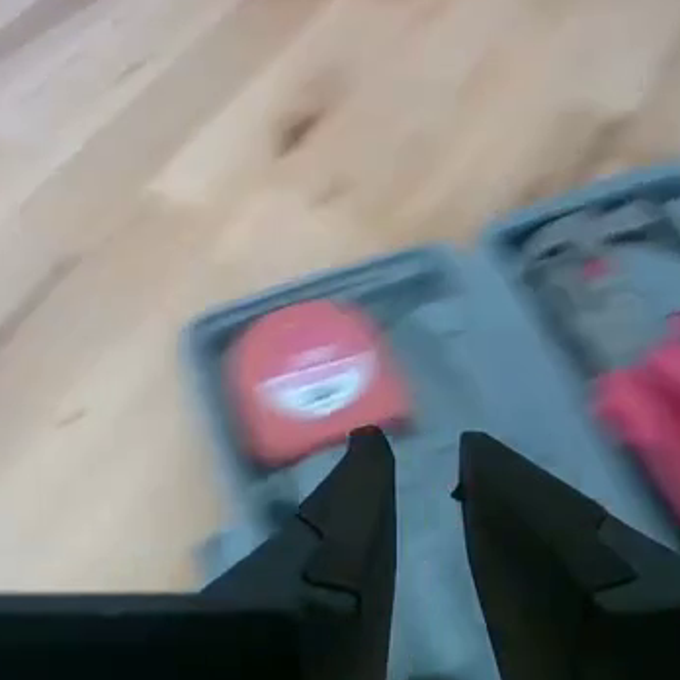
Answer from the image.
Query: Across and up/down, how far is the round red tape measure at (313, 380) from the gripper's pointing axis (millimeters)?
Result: left by 31 mm; down by 37 mm
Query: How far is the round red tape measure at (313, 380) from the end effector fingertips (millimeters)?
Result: 140 mm
